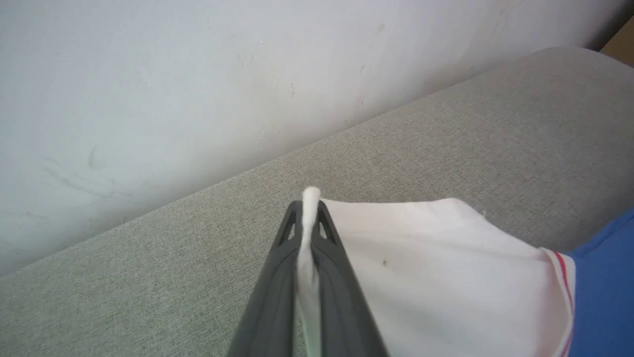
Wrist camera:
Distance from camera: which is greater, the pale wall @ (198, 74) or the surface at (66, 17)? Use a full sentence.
Measured from the camera, the farther of the pale wall @ (198, 74) and the surface at (66, 17) is the pale wall @ (198, 74).
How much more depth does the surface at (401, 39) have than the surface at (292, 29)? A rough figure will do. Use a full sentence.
Measured from the camera, the surface at (401, 39) sits behind the surface at (292, 29) by 3 inches.
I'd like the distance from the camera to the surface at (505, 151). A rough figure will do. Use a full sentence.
The depth at the surface at (505, 151) is 9 inches.
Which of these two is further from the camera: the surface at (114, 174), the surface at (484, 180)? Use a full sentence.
For the surface at (114, 174) versus the surface at (484, 180), the deeper object is the surface at (114, 174).
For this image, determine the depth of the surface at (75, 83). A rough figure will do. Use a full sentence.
From the lens, the surface at (75, 83) is about 8 inches away.
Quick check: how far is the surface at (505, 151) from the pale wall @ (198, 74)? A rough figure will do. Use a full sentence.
The distance of the surface at (505, 151) from the pale wall @ (198, 74) is about 12 inches.
